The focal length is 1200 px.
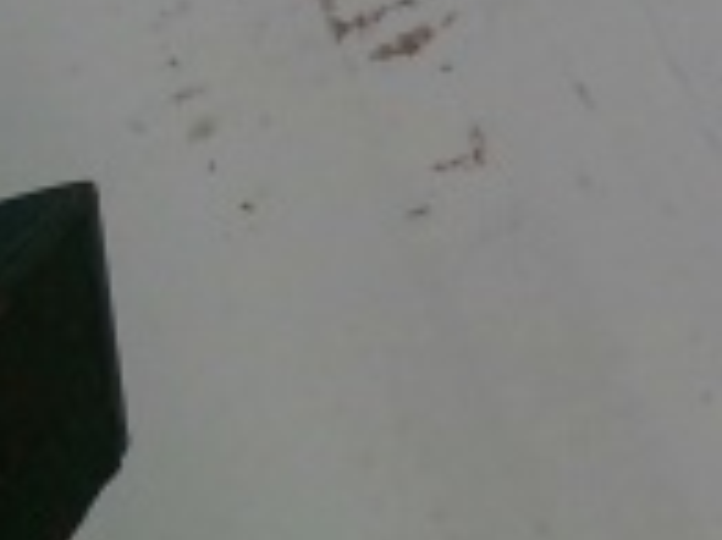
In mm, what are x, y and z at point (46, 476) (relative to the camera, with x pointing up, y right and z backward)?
(-14, -21, -90)

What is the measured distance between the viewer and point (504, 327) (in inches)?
11.49

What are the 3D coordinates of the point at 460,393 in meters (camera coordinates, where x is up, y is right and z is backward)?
(-0.029, 0.025, -0.290)

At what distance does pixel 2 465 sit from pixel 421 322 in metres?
0.213

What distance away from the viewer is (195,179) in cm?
30.4

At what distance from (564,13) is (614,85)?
0.023m

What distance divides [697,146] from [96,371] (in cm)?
22.9

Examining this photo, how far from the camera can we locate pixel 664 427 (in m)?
0.285

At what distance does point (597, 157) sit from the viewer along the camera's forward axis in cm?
29.8

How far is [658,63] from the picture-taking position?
0.988 feet

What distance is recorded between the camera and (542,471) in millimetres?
285

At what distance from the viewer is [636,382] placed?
0.287m

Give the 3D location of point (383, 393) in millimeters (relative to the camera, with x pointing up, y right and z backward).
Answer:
(-29, 6, -291)

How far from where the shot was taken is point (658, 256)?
0.292 meters

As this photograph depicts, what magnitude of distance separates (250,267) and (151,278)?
0.076ft

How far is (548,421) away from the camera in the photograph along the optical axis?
11.30 inches

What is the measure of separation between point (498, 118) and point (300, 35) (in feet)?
0.180

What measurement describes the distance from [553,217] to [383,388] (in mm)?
59
